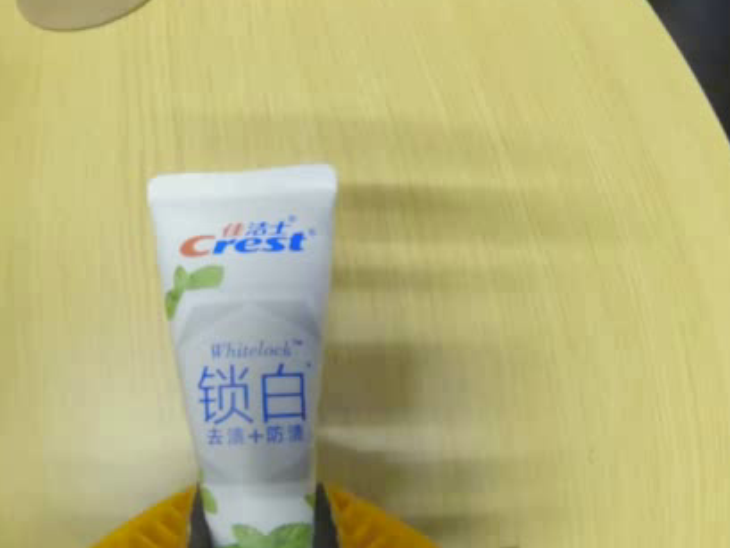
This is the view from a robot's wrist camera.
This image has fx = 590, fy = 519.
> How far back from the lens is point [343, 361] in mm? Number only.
213
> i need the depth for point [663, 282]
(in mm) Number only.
241
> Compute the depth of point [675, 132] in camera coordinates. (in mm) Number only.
268
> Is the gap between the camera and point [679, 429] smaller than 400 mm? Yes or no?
Yes.
